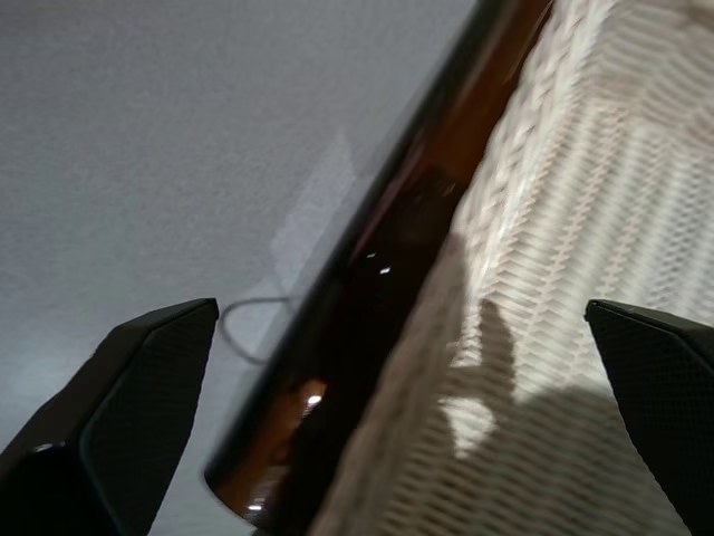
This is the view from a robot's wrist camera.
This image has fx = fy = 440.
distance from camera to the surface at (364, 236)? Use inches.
8.2 in.
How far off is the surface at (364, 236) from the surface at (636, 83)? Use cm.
14.2 cm.
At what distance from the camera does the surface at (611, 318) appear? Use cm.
9.9 cm.
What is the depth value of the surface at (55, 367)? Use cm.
49.5 cm.
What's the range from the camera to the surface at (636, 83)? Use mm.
197 mm.
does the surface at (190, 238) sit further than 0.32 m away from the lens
Yes.
